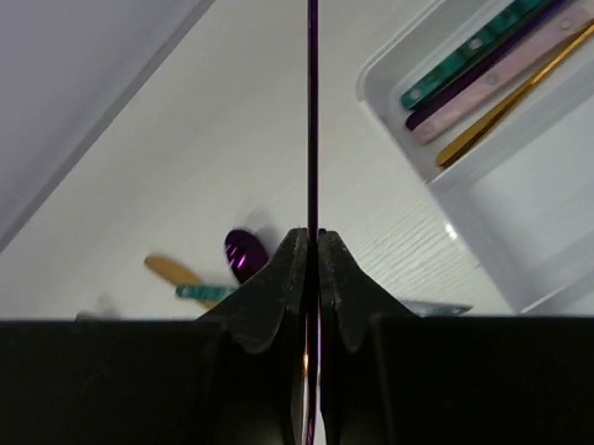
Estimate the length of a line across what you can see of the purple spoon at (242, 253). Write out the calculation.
Actual size ≈ 2.8 cm
Opposite edges: (227, 261), (262, 244)
Size in pixels = √((262 - 227)² + (261 - 244)²) = 39 px
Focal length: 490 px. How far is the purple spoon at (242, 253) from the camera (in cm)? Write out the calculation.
Distance = focal length · actual size / size in pixels = 490 · 2.8 / 39 = 35.2 cm
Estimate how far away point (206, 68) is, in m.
0.434
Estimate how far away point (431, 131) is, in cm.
29.5
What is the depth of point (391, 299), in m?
0.090
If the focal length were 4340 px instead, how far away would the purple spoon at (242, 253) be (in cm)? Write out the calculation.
Distance = focal length · actual size / size in pixels = 4340 · 2.8 / 39 = 311.6 cm
